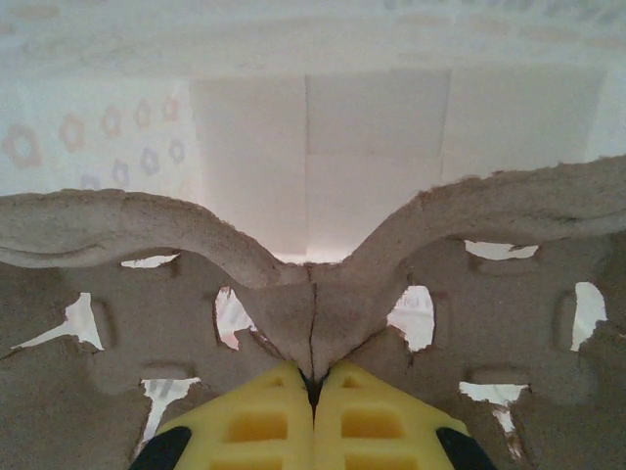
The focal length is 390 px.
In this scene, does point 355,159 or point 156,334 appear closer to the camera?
point 156,334

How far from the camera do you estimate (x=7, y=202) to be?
0.259 feet

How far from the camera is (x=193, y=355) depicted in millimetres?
109

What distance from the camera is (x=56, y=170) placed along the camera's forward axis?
9.55 inches

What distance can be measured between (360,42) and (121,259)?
0.158 meters

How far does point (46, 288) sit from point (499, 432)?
126mm

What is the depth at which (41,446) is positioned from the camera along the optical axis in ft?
0.329

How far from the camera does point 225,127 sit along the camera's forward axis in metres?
0.227

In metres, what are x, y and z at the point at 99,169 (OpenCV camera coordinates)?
(-0.136, -0.044, 0.242)

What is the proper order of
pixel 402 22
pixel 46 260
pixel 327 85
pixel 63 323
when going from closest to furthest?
pixel 46 260
pixel 63 323
pixel 402 22
pixel 327 85

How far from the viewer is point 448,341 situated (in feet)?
0.330

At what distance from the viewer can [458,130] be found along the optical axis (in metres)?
0.202

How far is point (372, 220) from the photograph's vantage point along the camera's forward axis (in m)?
0.234

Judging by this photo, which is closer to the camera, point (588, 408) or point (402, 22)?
point (588, 408)

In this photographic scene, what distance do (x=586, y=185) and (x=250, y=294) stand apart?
70mm

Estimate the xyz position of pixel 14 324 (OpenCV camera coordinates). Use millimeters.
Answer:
(-79, 22, 100)

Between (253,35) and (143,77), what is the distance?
68 millimetres
